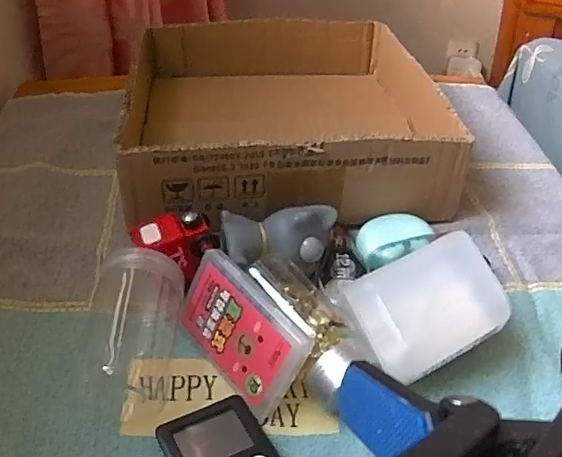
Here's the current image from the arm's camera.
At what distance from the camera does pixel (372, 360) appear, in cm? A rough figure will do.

29

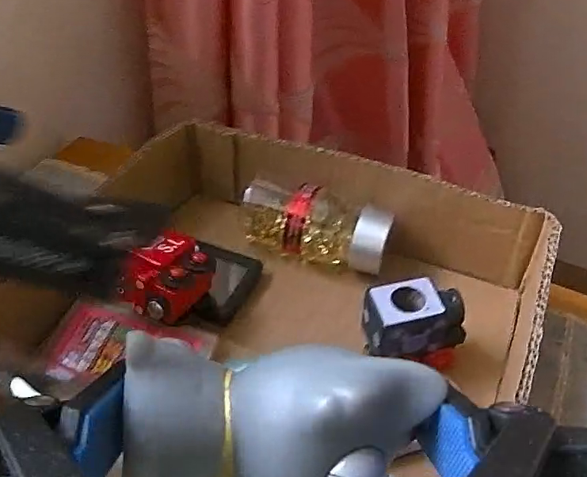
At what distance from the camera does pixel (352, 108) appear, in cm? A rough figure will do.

71

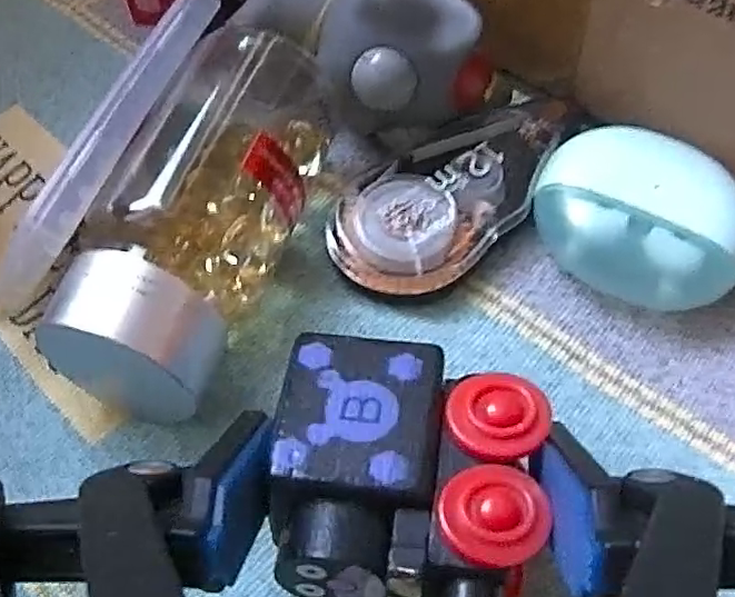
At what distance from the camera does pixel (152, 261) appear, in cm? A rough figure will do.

17

